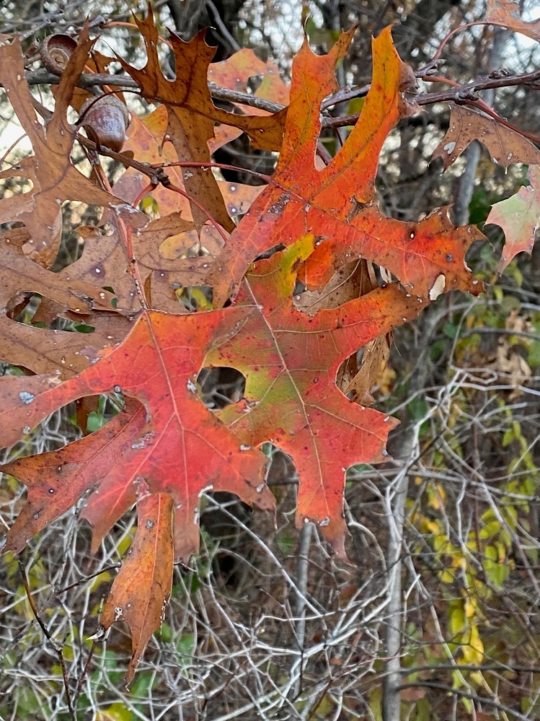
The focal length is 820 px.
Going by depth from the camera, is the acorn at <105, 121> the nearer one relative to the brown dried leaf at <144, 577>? No
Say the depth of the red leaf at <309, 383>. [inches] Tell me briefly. The red leaf at <309, 383> sits about 8.9 inches away.
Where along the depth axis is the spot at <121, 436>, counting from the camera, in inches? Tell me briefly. I'd say 8.4 inches.
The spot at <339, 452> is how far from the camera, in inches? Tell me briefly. 8.8 inches or so.
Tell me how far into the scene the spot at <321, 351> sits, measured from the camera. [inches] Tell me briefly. Looks like 9.0 inches.
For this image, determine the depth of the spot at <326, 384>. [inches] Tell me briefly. About 8.9 inches from the camera.
